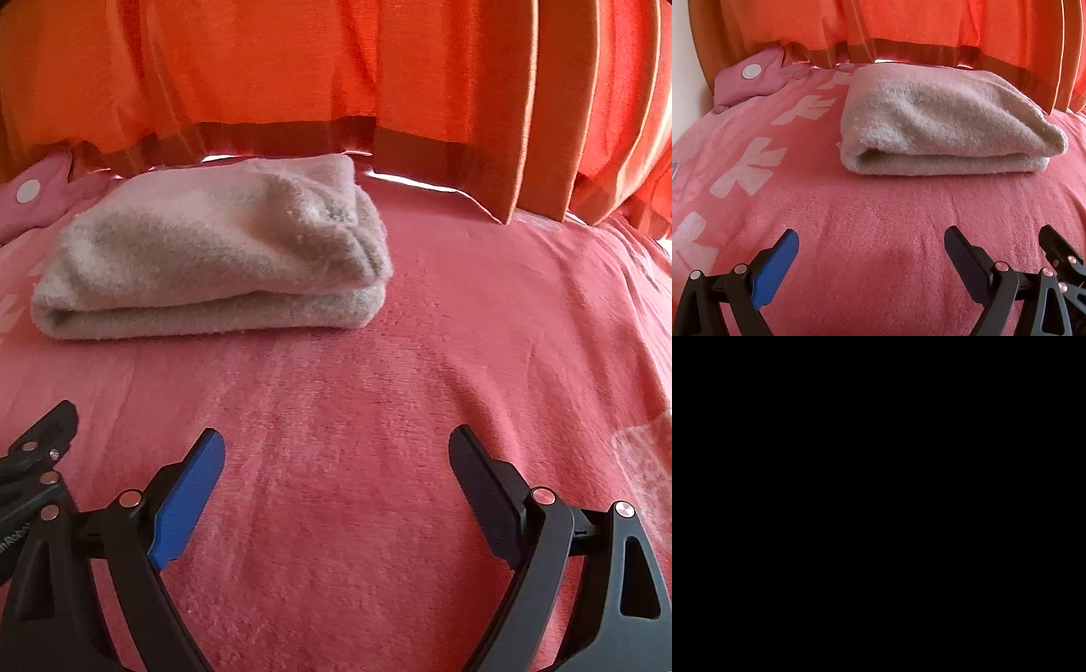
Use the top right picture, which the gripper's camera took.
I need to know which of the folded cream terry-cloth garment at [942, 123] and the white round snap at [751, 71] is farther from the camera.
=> white round snap
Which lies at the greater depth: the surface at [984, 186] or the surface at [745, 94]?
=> surface at [745, 94]
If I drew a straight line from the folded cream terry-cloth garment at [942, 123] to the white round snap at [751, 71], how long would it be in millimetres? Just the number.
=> 501
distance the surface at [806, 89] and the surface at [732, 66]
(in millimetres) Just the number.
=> 337
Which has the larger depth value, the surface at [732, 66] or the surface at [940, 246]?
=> surface at [732, 66]
